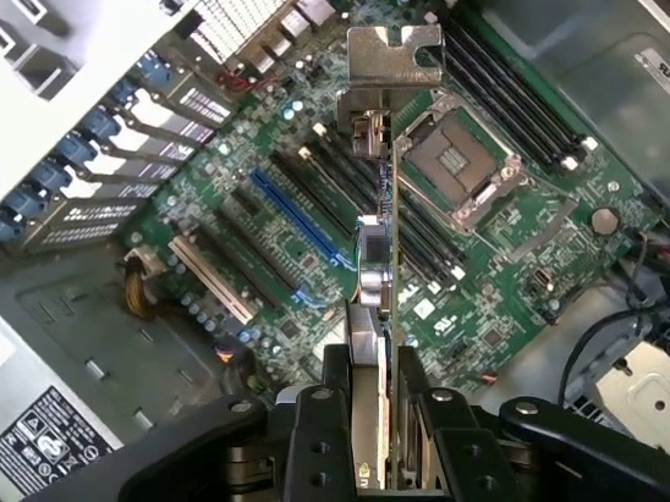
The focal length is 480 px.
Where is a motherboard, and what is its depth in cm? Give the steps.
Position in the image: (519, 209)
Edge pixels: (241, 343), (528, 66)
Size in pixels = √((528 - 241)² + (343 - 66)²) = 399 px
Physical size ≈ 30.6 cm
Distance = focal length × physical size / size in pixels = 480 × 30.6 / 399 = 36.8 cm
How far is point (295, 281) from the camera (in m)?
0.372
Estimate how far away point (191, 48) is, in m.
0.281
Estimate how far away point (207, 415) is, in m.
0.096
